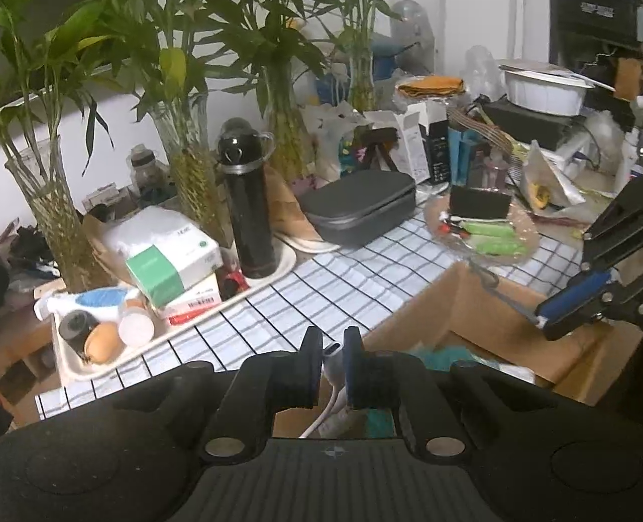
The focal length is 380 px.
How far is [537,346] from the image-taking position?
1.001ft

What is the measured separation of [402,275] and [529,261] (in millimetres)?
241

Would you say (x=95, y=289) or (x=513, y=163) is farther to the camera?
(x=513, y=163)

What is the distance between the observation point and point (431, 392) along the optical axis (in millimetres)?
79

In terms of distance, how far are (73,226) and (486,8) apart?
143.4 cm

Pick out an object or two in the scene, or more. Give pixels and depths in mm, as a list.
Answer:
- cardboard box (498, 323): 335 mm
- flask (247, 213): 562 mm
- tray (187, 328): 535 mm
- zip case (362, 208): 633 mm
- dish (525, 237): 638 mm
- carton (172, 263): 530 mm

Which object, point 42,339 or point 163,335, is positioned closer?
point 163,335

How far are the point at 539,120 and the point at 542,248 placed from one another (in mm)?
318

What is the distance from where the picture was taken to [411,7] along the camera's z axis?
4.109ft

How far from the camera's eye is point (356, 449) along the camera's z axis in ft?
0.201

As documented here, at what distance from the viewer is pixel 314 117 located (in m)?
1.021

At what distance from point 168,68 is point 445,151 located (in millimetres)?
614

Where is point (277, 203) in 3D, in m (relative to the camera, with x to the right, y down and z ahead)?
(-0.079, -0.102, 0.653)

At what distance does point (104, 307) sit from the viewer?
52.0 centimetres

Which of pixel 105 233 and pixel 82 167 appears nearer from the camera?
pixel 105 233

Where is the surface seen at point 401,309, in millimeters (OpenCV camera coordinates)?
(67, 42, 308)

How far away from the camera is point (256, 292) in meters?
0.597

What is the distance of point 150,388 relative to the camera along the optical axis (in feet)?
0.261
